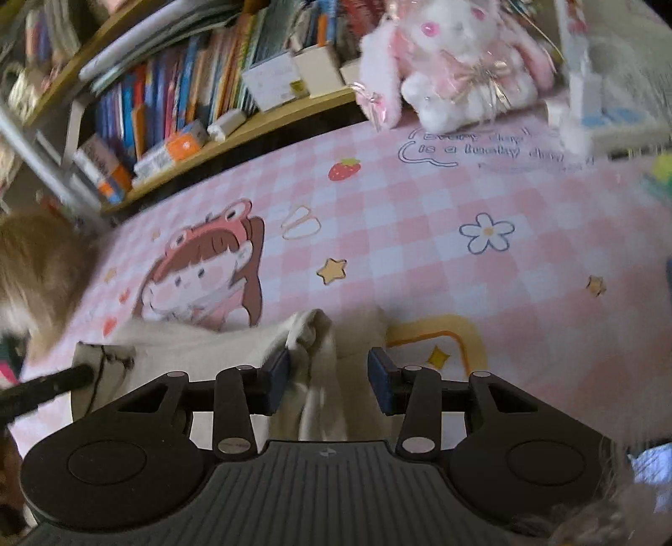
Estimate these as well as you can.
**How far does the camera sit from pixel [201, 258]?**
0.329 meters

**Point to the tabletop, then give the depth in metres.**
[420, 235], 0.232 meters

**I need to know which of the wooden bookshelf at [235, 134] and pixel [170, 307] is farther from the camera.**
the wooden bookshelf at [235, 134]

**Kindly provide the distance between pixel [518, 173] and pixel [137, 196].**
0.601 meters

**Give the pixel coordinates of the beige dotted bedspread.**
This image doesn't seem to have a beige dotted bedspread in it.

